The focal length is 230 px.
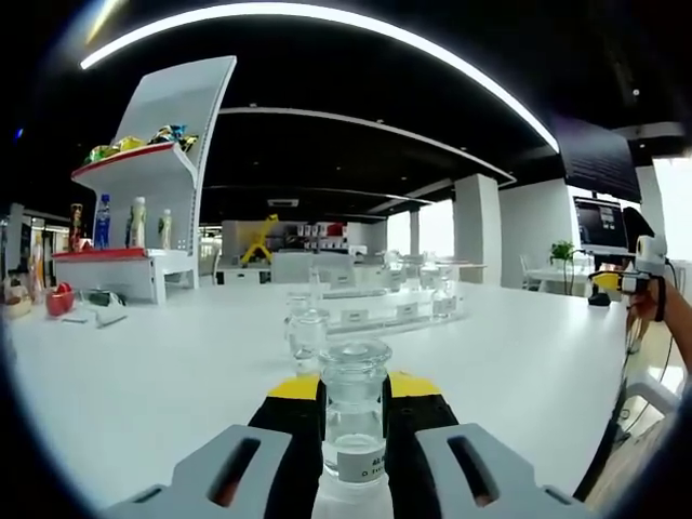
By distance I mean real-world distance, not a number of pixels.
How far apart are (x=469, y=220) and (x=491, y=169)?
3.959 ft

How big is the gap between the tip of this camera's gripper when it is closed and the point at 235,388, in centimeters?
17.4

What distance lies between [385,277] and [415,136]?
328.2cm

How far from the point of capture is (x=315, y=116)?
8.259ft

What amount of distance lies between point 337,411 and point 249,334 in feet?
1.139

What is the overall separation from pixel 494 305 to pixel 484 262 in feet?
12.914

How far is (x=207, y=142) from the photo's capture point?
822mm

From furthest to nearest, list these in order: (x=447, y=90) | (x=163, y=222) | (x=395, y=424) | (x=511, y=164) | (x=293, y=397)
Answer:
1. (x=511, y=164)
2. (x=447, y=90)
3. (x=163, y=222)
4. (x=293, y=397)
5. (x=395, y=424)

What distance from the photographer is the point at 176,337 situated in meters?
0.307

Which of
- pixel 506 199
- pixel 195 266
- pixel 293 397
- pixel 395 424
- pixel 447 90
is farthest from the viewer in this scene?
pixel 506 199

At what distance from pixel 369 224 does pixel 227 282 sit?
13.991 feet

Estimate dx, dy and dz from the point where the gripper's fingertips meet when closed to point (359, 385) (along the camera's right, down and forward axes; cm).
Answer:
(0.5, 0.1, -3.7)

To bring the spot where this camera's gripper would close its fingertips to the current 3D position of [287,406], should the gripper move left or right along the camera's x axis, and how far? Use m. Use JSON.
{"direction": "left", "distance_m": 0.023}

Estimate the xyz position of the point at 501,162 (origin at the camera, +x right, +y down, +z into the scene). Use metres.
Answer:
(2.873, -1.954, 3.453)

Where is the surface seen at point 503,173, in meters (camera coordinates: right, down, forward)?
(3.079, -1.843, 3.698)

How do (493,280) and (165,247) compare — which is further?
(493,280)

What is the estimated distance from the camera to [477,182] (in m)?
3.937

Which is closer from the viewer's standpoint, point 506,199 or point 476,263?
point 476,263

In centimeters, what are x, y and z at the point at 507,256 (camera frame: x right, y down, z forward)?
(365.4, -15.4, 453.3)

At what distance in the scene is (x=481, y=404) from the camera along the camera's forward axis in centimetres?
16.8

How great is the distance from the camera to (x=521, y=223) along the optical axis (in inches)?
162.68

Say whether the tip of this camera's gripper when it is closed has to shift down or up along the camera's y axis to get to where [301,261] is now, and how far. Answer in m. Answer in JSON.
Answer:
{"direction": "up", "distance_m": 0.062}

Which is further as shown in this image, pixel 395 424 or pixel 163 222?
pixel 163 222

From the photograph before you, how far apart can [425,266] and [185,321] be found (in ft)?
1.912

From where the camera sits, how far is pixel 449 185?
15.738 ft

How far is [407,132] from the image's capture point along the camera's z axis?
288.5cm

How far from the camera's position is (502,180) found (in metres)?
4.091
